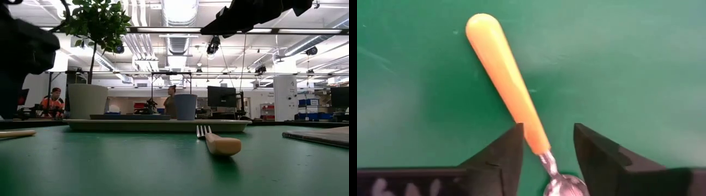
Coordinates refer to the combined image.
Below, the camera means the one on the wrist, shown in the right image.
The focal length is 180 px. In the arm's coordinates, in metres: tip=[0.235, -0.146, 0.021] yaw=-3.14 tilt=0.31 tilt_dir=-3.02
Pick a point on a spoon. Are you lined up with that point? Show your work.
Spoon: at (504, 70)
Where the gripper would land: (535, 114)
Offset right in the image ≈ -0.022 m
Offset up in the image ≈ 0.035 m
Image right, in the arm's axes = (cos(yaw), sin(yaw)) = (cos(-3.14), sin(-3.14)) = (-1.000, -0.002)
Image up, in the arm's axes = (-sin(yaw), cos(yaw)) = (0.002, -1.000)
Move = offset right × image right + offset up × image up = -0.022 × (-1.000, -0.002) + 0.035 × (0.002, -1.000) = (0.022, -0.035) m
Goal = tip + move = (0.235, -0.146) + (0.022, -0.035) = (0.257, -0.181) m
Length of the move = √(0.022² + (-0.035)²) = 0.041 m
Lined up (within 0.02 m)? 0.041 ≥ 0.02, so no
